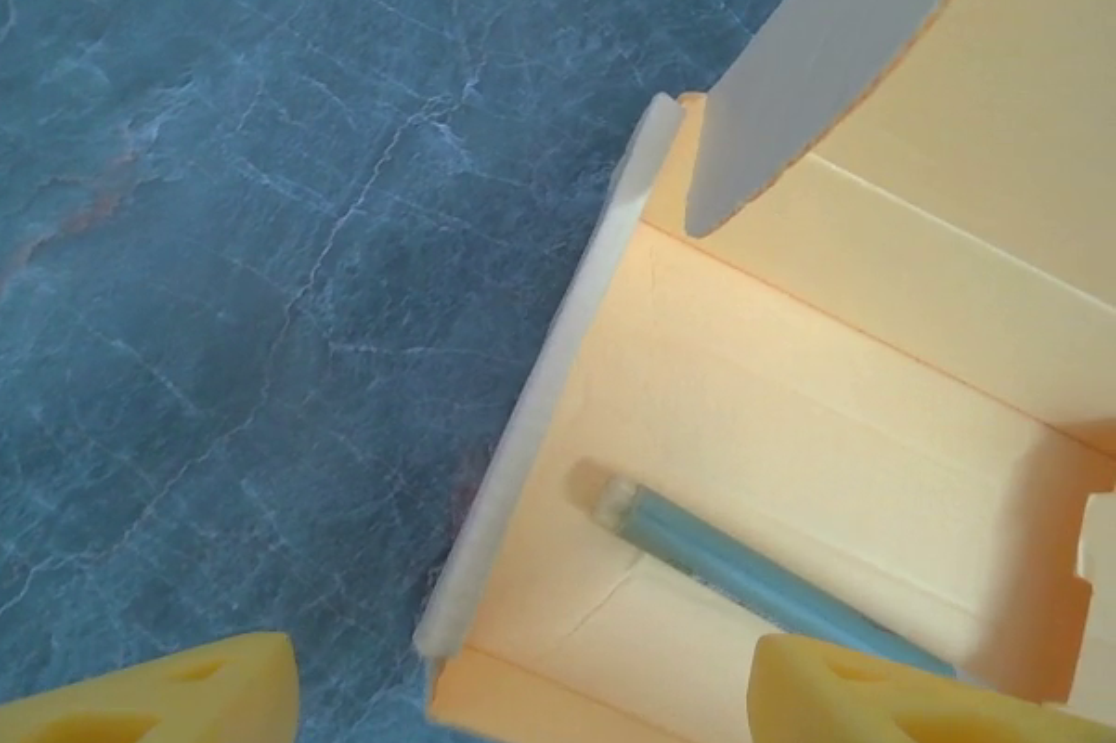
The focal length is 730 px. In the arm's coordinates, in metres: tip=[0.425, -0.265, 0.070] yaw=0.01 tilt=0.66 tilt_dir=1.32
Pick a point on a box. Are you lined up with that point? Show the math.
Box: at (862, 376)
Going straight down, the gripper lands at: (473, 620)
Gap right in the picture ≈ 0.090 m
Gap up in the picture ≈ 0.051 m
Picture right, in the arm's axes = (cos(yaw), sin(yaw)) = (cos(0.01), sin(0.01)) = (1.000, 0.010)
Picture up, in the arm's axes = (-sin(yaw), cos(yaw)) = (-0.010, 1.000)
Move = gap right × picture right + gap up × picture up = 0.090 × (1.000, 0.010) + 0.051 × (-0.010, 1.000) = (0.089, 0.052) m
Goal = tip + move = (0.425, -0.265) + (0.089, 0.052) = (0.514, -0.213) m
Length of the move = √(0.089² + 0.052²) = 0.103 m
Lined up (within 0.02 m)? 0.103 ≥ 0.02, so no
